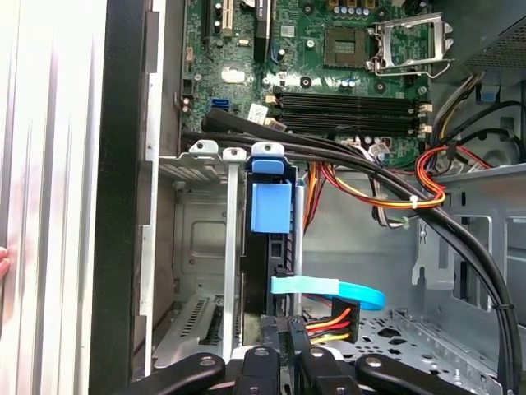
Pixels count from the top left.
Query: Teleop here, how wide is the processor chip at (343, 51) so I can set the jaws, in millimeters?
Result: roughly 40 mm
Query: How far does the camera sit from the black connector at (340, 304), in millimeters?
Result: roughly 183 mm
